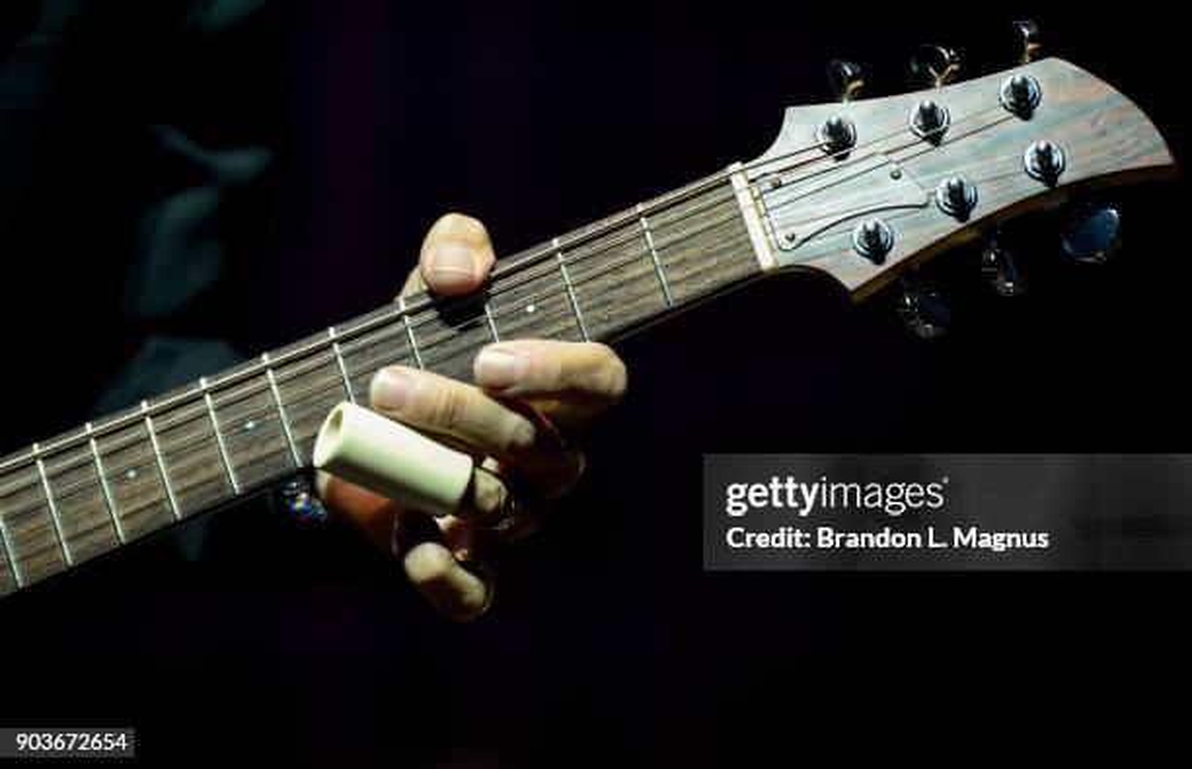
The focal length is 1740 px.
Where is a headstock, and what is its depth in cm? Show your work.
Pixel: (945, 166)
Edge pixels: (766, 213), (1144, 115)
Size in the image = sqrt((1144 - 766)**2 + (213 - 115)**2) = 390 px
Physical size ~ 14.3 cm
Depth = focal length * physical size / size in the image = 1740 * 14.3 / 390 = 63.8 cm
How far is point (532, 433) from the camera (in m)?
0.660
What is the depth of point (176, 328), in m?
0.913
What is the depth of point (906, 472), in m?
0.895
